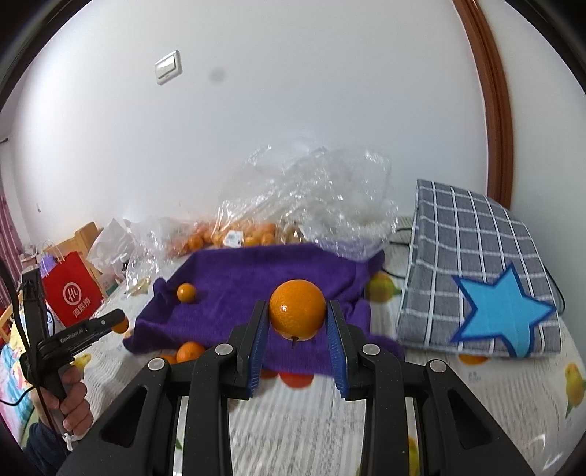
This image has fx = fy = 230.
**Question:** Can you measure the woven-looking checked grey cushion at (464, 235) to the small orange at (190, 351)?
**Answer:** 0.417 m

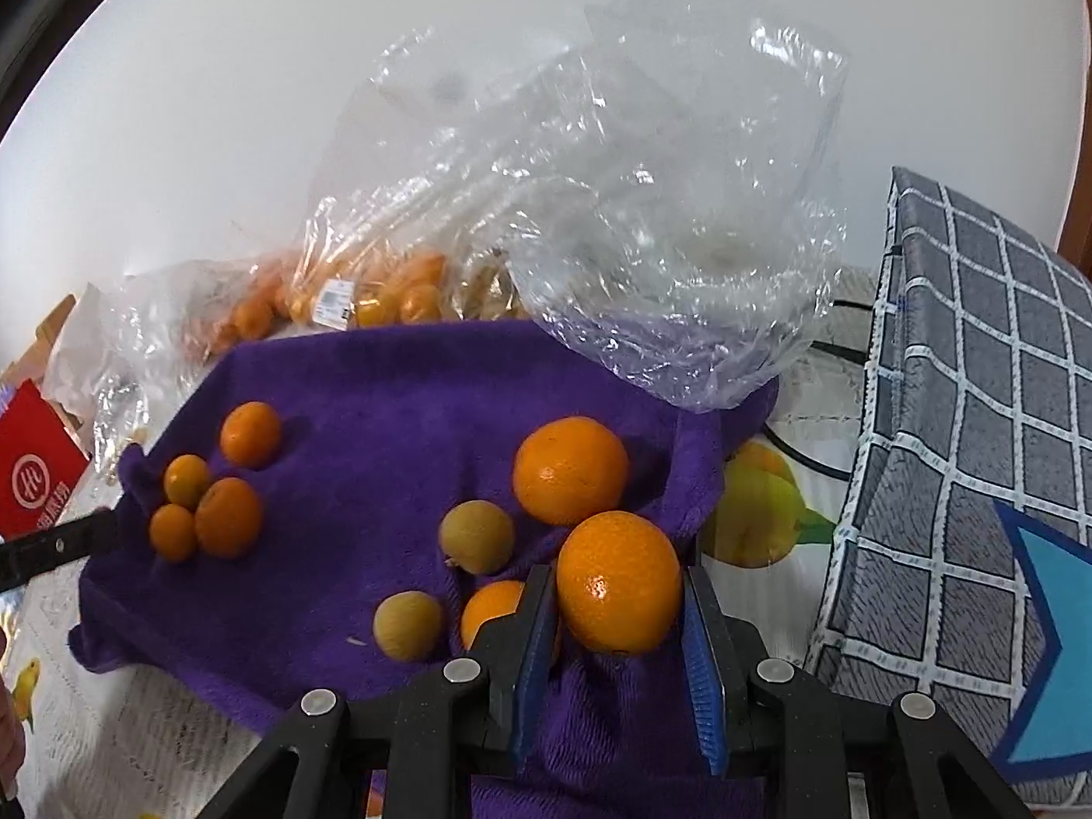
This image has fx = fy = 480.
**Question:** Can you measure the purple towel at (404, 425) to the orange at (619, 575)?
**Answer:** 0.179 m

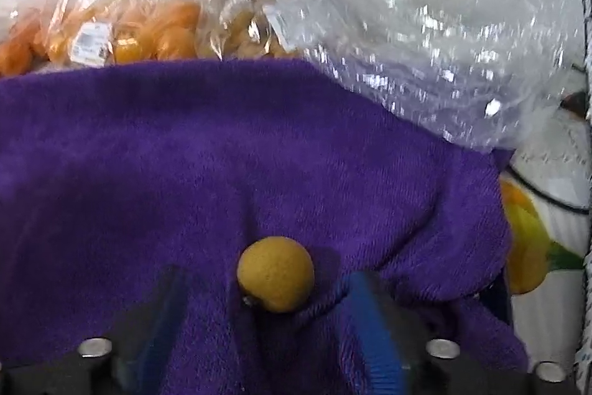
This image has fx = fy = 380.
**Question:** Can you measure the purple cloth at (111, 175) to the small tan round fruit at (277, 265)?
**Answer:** 0.122 m

